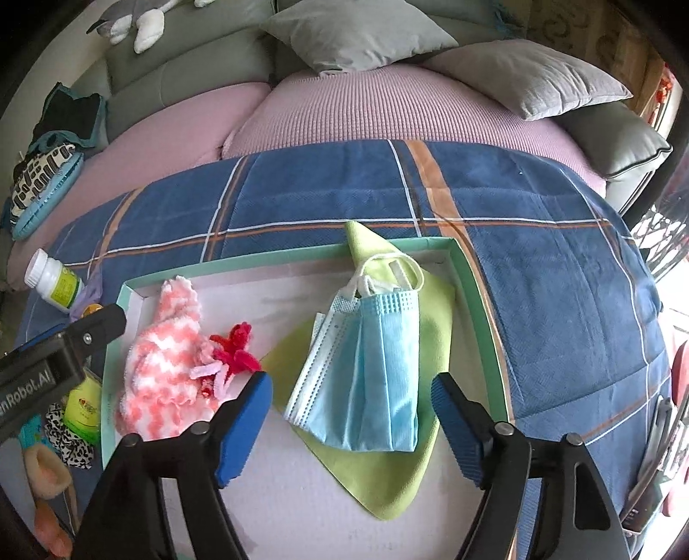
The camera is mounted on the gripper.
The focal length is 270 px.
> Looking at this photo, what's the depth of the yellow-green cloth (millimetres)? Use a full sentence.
In camera coordinates, the yellow-green cloth has a depth of 136 mm.
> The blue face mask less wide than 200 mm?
yes
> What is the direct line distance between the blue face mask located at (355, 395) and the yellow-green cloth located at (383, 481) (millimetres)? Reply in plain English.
Straight-line distance, the blue face mask located at (355, 395) to the yellow-green cloth located at (383, 481): 62 mm.
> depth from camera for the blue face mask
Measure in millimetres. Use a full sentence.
The camera depth at the blue face mask is 139 mm.
